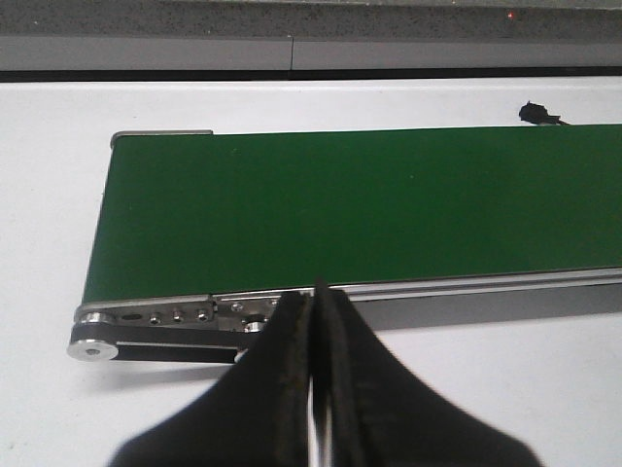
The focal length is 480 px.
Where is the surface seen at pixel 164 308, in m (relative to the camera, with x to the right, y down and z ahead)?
(-0.090, 0.059, 0.292)

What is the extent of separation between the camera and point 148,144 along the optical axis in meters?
0.38

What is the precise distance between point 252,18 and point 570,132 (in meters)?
0.32

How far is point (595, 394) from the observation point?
0.35 meters

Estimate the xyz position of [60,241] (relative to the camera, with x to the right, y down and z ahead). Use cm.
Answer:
(-20.6, 2.4, 39.4)

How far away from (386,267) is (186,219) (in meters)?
0.14

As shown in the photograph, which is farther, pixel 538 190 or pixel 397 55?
pixel 397 55

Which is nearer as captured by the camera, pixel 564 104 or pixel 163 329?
pixel 163 329

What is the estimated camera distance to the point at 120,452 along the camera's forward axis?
57mm

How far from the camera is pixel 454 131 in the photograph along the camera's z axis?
1.367ft

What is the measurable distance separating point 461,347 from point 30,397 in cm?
30.3

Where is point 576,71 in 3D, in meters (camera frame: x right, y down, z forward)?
(0.339, -0.179, 0.615)

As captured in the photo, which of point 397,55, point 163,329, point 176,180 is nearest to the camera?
point 163,329

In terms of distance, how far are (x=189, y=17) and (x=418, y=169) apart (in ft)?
0.93

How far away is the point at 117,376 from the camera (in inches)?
12.97

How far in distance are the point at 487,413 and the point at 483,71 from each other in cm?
41.8

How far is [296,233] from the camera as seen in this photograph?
0.33m

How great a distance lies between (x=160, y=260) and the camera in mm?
311

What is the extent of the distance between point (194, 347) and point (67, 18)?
0.36 m

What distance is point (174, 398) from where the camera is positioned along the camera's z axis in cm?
32.3

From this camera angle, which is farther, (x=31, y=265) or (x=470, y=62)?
(x=470, y=62)

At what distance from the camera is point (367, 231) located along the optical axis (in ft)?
1.12

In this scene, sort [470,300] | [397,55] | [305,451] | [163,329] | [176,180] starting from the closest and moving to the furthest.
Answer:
1. [305,451]
2. [163,329]
3. [176,180]
4. [470,300]
5. [397,55]
